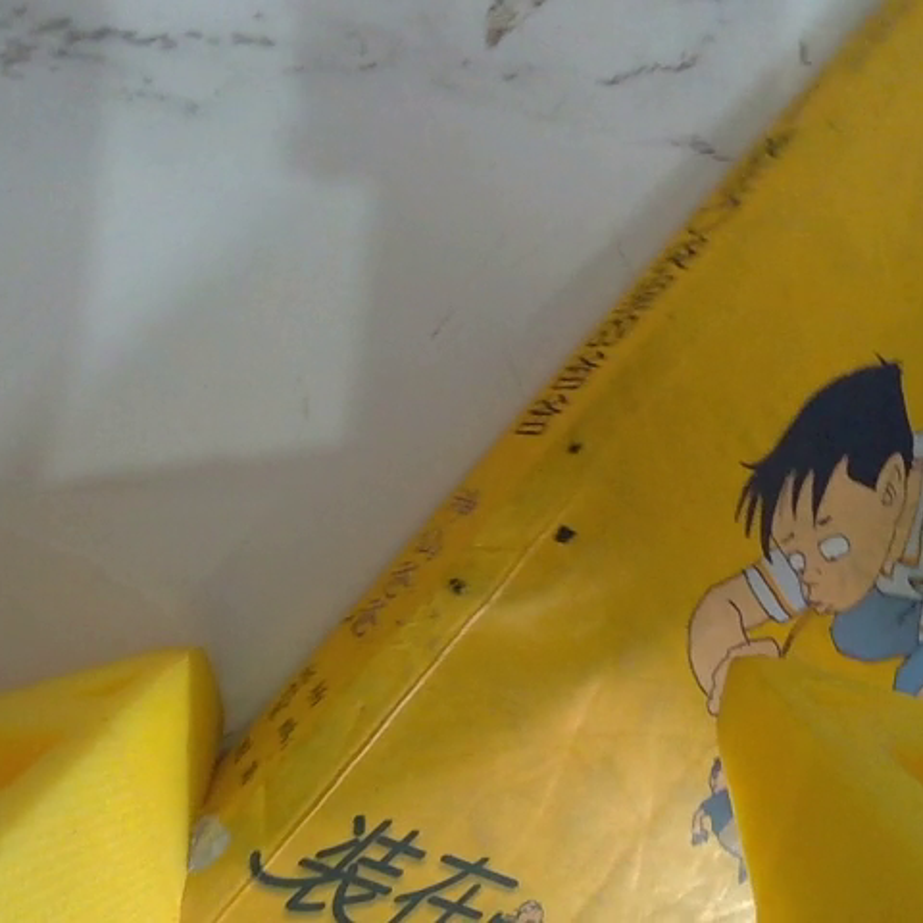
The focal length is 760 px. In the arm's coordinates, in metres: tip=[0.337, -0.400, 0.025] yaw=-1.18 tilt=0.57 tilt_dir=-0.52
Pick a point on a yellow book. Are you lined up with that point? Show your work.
Yellow book: at (493, 748)
Going straight down, the gripper lands at: (470, 692)
Error right in the image ≈ 0.003 m
Error up in the image ≈ -0.008 m
Image right, in the arm's axes = (cos(yaw), sin(yaw)) = (cos(-1.18), sin(-1.18)) = (0.381, -0.925)
Image up, in the arm's axes = (-sin(yaw), cos(yaw)) = (0.925, 0.381)
Move = error right × image right + error up × image up = 0.003 × (0.381, -0.925) + (-0.008) × (0.925, 0.381) = (-0.006, -0.006) m
New position = tip + move = (0.337, -0.400) + (-0.006, -0.006) = (0.331, -0.406) m
Length of the move = √((-0.006)² + (-0.006)²) = 0.008 m
Lined up (within 0.02 m)? 0.008 < 0.02, so yes
